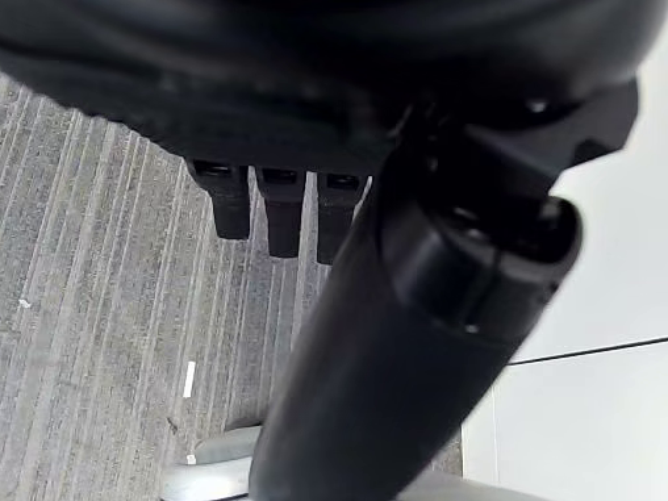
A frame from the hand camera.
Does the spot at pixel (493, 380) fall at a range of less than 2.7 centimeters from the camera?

No.

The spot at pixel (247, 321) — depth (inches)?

24.3

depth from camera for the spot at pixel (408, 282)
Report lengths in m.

0.052

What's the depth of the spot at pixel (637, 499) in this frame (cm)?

31.2

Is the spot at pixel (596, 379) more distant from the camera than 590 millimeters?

No.

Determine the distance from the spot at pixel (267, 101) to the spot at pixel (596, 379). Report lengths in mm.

431

